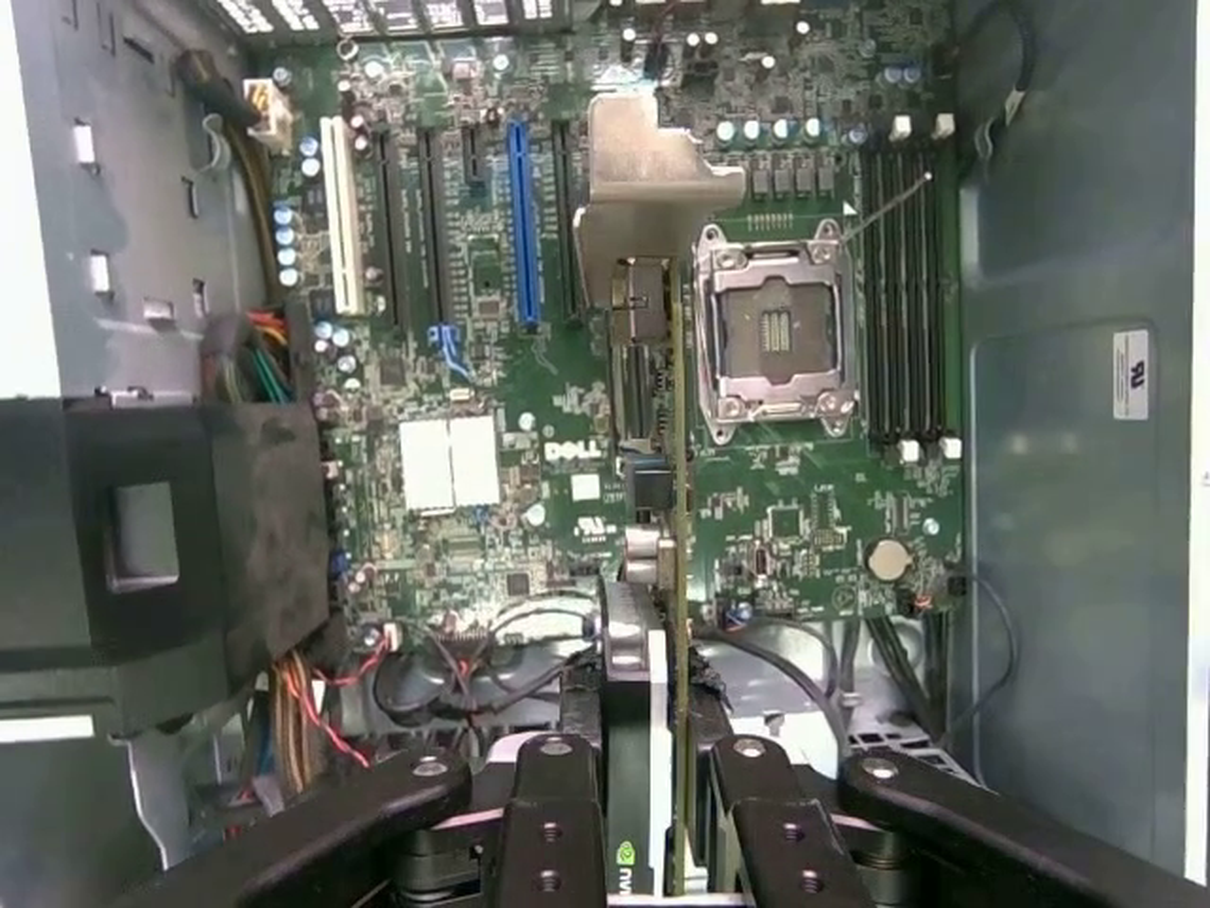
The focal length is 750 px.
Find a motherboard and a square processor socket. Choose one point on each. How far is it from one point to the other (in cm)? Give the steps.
Motherboard: pixel (494, 424), depth ≈ 35.2 cm
Square processor socket: pixel (776, 320), depth ≈ 35.3 cm
Offset across the image ≈ 14.2 cm
Depth offset = 35.3 - 35.2 = 0.1 cm
Distance = √(offset across the image² + depth offset²) = √(14.2² + 0.1²) = 14.2 cm
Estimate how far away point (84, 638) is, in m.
0.21
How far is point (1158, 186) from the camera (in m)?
0.23
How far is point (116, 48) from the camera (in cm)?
24.2
